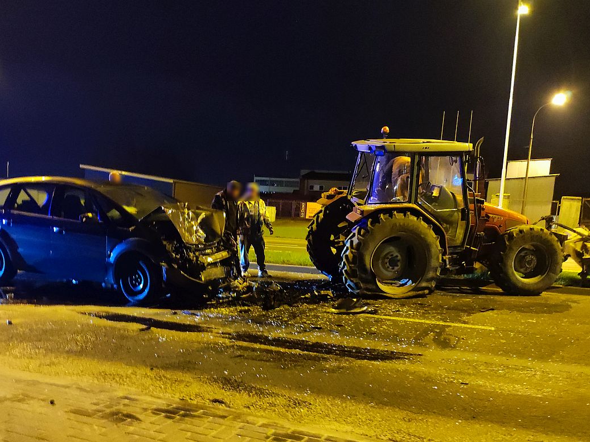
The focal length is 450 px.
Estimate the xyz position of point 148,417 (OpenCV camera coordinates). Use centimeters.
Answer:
(-106, 142, 322)

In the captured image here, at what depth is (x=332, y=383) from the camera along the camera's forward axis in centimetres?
412

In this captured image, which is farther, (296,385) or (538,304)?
(538,304)

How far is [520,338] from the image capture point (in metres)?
5.52

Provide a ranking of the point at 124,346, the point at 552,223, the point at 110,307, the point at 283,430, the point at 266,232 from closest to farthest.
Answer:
the point at 283,430 → the point at 124,346 → the point at 110,307 → the point at 552,223 → the point at 266,232

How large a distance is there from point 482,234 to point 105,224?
6.26 m

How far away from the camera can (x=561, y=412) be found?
3675 millimetres

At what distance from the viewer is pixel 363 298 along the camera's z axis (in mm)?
7453

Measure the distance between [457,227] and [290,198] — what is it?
130 ft

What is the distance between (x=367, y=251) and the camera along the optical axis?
7184mm

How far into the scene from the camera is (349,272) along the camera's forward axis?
7.16 meters

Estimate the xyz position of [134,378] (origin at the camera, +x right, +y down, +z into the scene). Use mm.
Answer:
(-1471, 1436, 4074)

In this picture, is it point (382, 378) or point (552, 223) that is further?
point (552, 223)

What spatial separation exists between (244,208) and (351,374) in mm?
4849

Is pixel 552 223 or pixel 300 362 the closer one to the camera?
pixel 300 362

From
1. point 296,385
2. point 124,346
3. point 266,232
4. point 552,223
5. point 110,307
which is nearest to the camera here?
point 296,385

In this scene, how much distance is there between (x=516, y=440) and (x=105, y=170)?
3447 cm

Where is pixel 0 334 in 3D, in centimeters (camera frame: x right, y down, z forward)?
(-341, 132, 513)

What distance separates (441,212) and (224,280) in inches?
152

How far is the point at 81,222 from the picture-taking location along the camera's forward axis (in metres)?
6.72

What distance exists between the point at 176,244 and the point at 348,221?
3.24 meters

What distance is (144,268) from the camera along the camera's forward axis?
21.0ft

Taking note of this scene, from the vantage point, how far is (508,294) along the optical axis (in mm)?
7937
